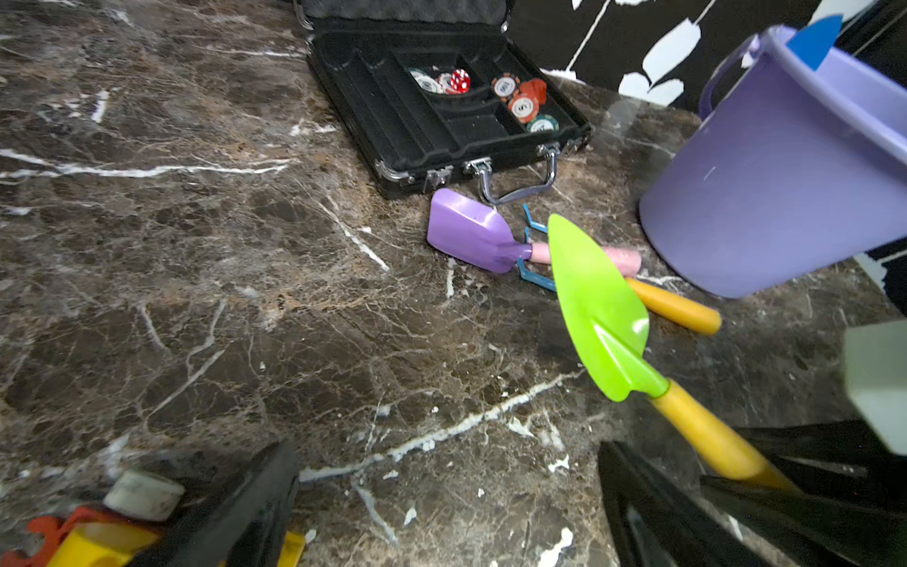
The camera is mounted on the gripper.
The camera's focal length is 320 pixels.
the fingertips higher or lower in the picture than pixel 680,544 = higher
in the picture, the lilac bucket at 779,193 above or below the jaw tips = above
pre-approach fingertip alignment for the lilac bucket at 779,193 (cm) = right: 27 and up: 3
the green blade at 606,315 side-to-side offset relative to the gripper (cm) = right: 9
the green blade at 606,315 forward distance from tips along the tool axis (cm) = 9
